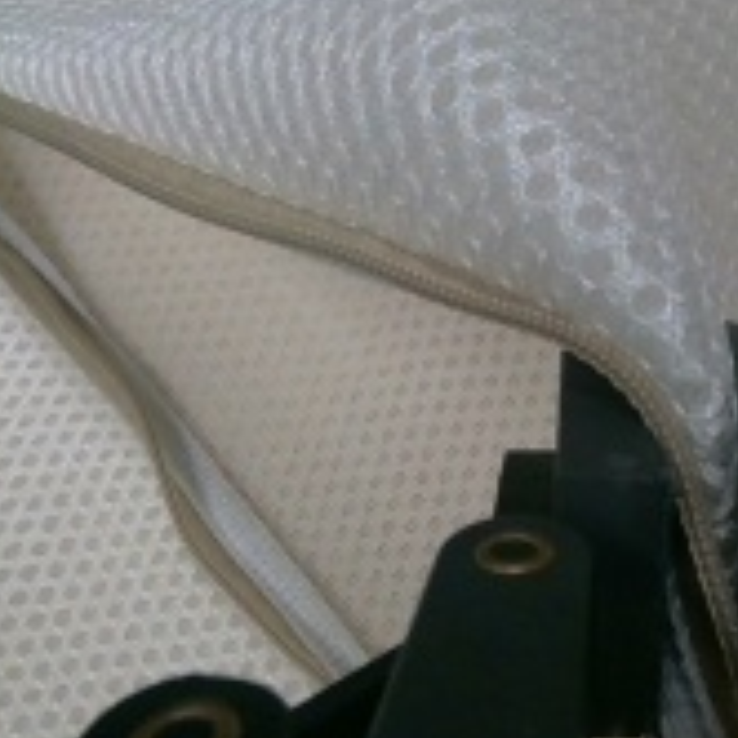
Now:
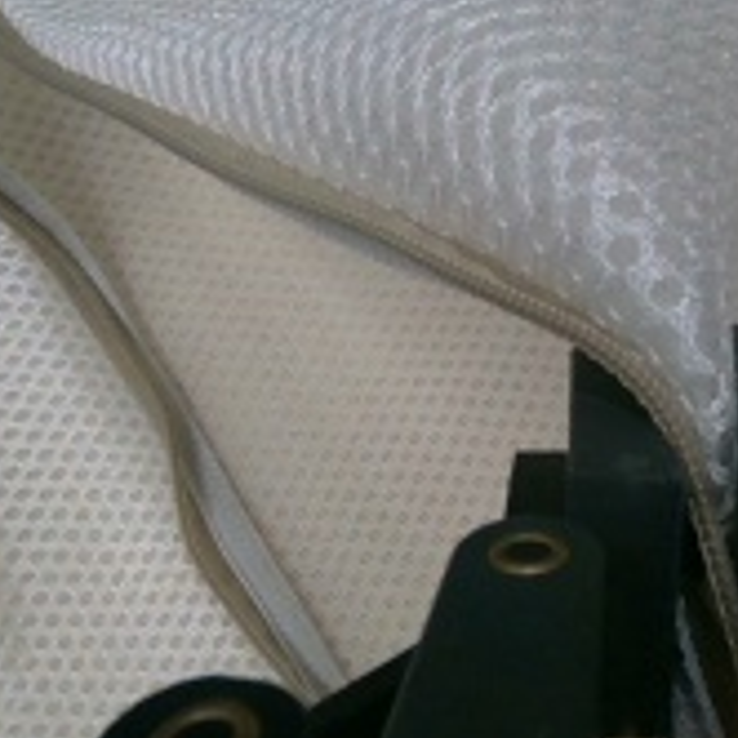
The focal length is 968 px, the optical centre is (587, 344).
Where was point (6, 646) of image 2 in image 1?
out of view
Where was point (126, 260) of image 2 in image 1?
[62, 241]
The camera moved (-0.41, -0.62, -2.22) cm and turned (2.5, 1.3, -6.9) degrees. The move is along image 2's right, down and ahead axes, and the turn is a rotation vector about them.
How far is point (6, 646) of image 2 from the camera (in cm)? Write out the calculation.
Same point in image 1: out of view, so can't triangulate
Depth ≈ 17.7 cm
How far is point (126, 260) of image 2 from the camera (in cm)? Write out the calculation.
Same point in image 1: (62, 241)
Lens distortion: small
Corrected for the turn = (62, 241) rotated by (-2.5, -1.3, 6.9) degrees = (50, 218)
Disparity in x = 50 − 126 = -76 px
Pixels from centre = 50 − 587 = -537 px
Depth = (focal length × move right − pixels from centre × move ahead) ÷ disparity = (968 × (-0.41) − (-537) × (-2.22)) ÷ (-76) = (-396.88 − 1192.14) ÷ (-76) = -1589.02 ÷ (-76) = 20.9 cm
